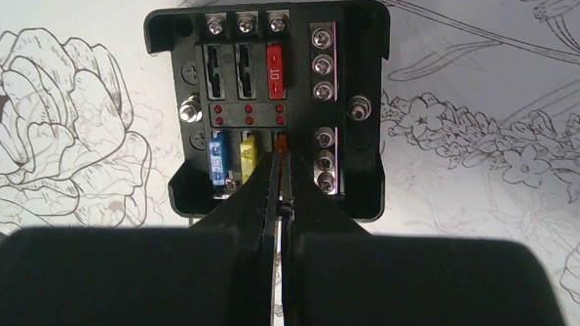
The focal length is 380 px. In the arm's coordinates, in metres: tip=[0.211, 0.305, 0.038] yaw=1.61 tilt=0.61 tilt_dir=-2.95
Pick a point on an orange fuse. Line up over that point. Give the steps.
Orange fuse: pixel (283, 140)
Where the gripper would land: (282, 134)
Error right in the image ~ 0.003 m
Error up in the image ~ 0.007 m
Image right, in the arm's axes = (cos(yaw), sin(yaw)) = (cos(1.61), sin(1.61)) = (-0.039, 0.999)
Image up, in the arm's axes = (-sin(yaw), cos(yaw)) = (-0.999, -0.039)
Move = error right * image right + error up * image up = 0.003 * (-0.039, 0.999) + 0.007 * (-0.999, -0.039) = (-0.007, 0.003) m
New position = tip + move = (0.211, 0.305) + (-0.007, 0.003) = (0.204, 0.308) m
Length of the move = sqrt((-0.007)**2 + 0.003**2) = 0.008 m
Already lined up (within 0.02 m)? 0.008 < 0.02, so yes
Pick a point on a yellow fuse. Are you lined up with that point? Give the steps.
Yellow fuse: pixel (249, 156)
Where the gripper would land: (282, 134)
Error right in the image ~ -0.010 m
Error up in the image ~ 0.001 m
Image right, in the arm's axes = (cos(yaw), sin(yaw)) = (cos(1.61), sin(1.61)) = (-0.039, 0.999)
Image up, in the arm's axes = (-sin(yaw), cos(yaw)) = (-0.999, -0.039)
Move = error right * image right + error up * image up = -0.010 * (-0.039, 0.999) + 0.001 * (-0.999, -0.039) = (-0.001, -0.010) m
New position = tip + move = (0.211, 0.305) + (-0.001, -0.010) = (0.210, 0.295) m
Length of the move = sqrt((-0.001)**2 + (-0.010)**2) = 0.010 m
Lined up (within 0.02 m)? 0.010 < 0.02, so yes
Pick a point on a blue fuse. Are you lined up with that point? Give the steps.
Blue fuse: pixel (219, 156)
Where the gripper would land: (282, 134)
Error right in the image ~ -0.022 m
Error up in the image ~ 0.001 m
Image right, in the arm's axes = (cos(yaw), sin(yaw)) = (cos(1.61), sin(1.61)) = (-0.039, 0.999)
Image up, in the arm's axes = (-sin(yaw), cos(yaw)) = (-0.999, -0.039)
Move = error right * image right + error up * image up = -0.022 * (-0.039, 0.999) + 0.001 * (-0.999, -0.039) = (0.000, -0.022) m
New position = tip + move = (0.211, 0.305) + (0.000, -0.022) = (0.211, 0.283) m
Length of the move = sqrt(0.000**2 + (-0.022)**2) = 0.022 m
Lined up (within 0.02 m)? 0.022 >= 0.02, so no
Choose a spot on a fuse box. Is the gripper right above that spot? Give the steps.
Fuse box: pixel (268, 113)
Where the gripper would land: (282, 134)
Error right in the image ~ -0.002 m
Error up in the image ~ 0.017 m
Image right, in the arm's axes = (cos(yaw), sin(yaw)) = (cos(1.61), sin(1.61)) = (-0.039, 0.999)
Image up, in the arm's axes = (-sin(yaw), cos(yaw)) = (-0.999, -0.039)
Move = error right * image right + error up * image up = -0.002 * (-0.039, 0.999) + 0.017 * (-0.999, -0.039) = (-0.017, -0.003) m
New position = tip + move = (0.211, 0.305) + (-0.017, -0.003) = (0.194, 0.302) m
Length of the move = sqrt((-0.017)**2 + (-0.003)**2) = 0.017 m
Lined up (within 0.02 m)? 0.017 < 0.02, so yes
